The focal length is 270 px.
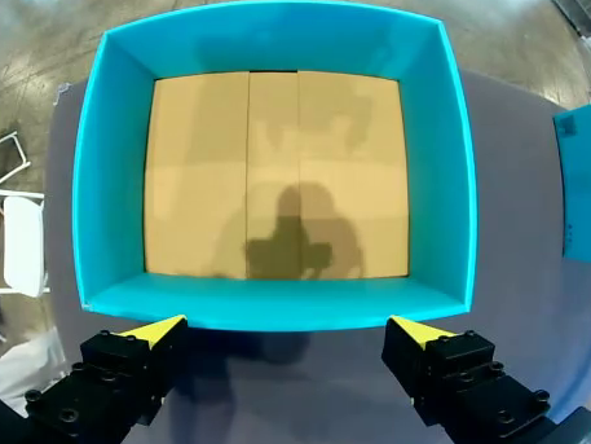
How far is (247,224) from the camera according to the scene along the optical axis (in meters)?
0.337

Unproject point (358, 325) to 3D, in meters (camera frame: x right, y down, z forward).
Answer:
(0.051, 0.084, 0.206)

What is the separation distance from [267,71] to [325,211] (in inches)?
8.14

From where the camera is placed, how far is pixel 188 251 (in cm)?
33.5

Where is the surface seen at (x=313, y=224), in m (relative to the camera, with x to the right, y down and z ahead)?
(0.022, 0.003, 0.339)

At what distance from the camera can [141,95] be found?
29.8 cm

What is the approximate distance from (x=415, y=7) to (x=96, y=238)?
1695mm

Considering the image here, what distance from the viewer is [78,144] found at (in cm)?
19.7

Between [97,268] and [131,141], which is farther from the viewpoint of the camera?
[131,141]

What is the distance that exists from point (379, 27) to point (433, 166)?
0.164 meters

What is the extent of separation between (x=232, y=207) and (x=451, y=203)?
0.831 feet

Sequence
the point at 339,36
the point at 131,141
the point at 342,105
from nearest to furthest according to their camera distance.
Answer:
the point at 339,36 → the point at 131,141 → the point at 342,105

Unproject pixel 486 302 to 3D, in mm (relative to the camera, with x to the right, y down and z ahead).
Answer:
(315, 132, 355)

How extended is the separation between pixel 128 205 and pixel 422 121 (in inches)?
14.68

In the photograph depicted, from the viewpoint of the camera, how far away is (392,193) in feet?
1.122

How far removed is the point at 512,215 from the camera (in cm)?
35.4

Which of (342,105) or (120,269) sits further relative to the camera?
(342,105)

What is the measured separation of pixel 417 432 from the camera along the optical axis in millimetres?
357

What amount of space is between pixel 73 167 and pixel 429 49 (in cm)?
53.1

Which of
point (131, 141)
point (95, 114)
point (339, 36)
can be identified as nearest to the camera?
point (95, 114)

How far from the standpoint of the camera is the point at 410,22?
0.684ft

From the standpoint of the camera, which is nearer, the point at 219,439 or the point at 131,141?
the point at 131,141

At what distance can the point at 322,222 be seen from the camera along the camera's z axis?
33.9cm
